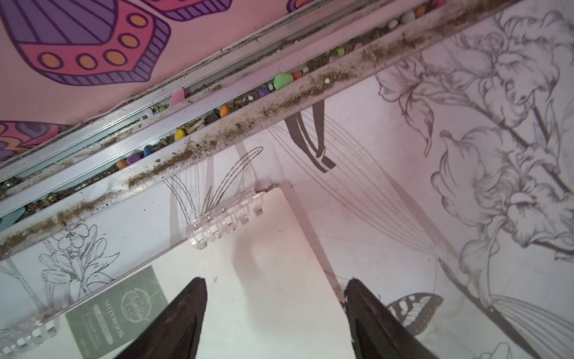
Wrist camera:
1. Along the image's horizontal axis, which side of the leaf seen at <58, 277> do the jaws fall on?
Right
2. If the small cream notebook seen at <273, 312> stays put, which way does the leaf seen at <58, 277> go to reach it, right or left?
Right
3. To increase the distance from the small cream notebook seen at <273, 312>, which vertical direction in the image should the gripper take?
Up
